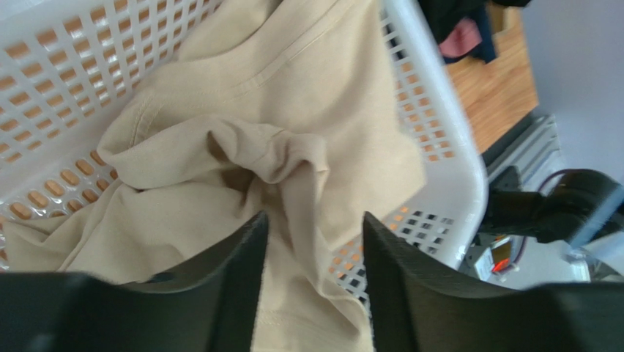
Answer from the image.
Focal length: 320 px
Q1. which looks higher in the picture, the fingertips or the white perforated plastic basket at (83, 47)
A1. The white perforated plastic basket at (83, 47) is higher in the picture.

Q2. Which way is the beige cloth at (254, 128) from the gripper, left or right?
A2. My answer: left.

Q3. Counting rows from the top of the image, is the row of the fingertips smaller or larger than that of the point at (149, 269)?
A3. The row number is smaller for the fingertips.

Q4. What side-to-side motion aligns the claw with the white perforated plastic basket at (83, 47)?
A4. Should be 96 millimetres to the left.

